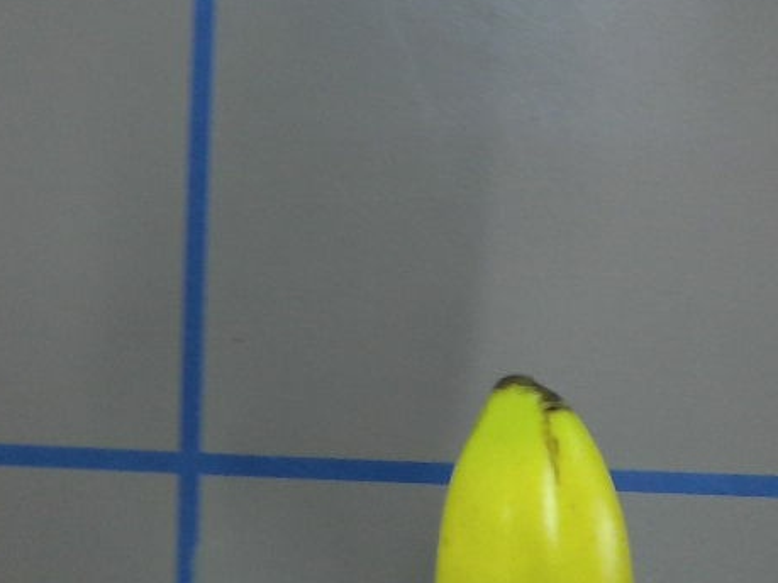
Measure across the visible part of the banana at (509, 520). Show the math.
True size ~ 3.6 cm
Endpoints: (443, 520), (622, 520)
Size in the image = 622 - 443 = 179 px
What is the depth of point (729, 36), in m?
0.368
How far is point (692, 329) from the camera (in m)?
0.365
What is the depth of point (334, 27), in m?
0.367
